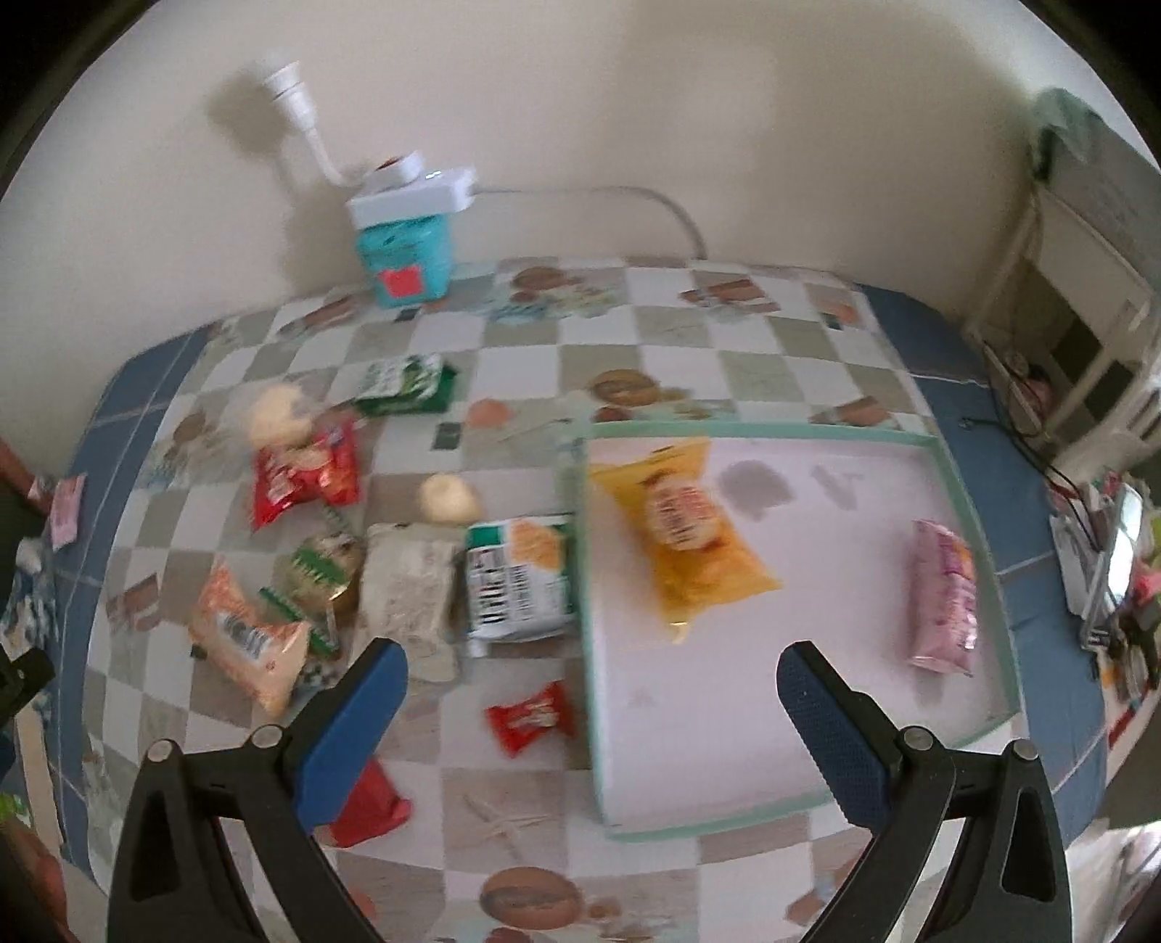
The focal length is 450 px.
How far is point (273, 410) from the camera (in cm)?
26.6
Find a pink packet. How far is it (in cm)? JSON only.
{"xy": [945, 627], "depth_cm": 20.0}
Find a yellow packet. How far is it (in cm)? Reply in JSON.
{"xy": [703, 564], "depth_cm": 21.2}
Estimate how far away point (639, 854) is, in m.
0.177
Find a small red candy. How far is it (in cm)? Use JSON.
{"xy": [517, 725], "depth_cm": 20.1}
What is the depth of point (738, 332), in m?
0.366
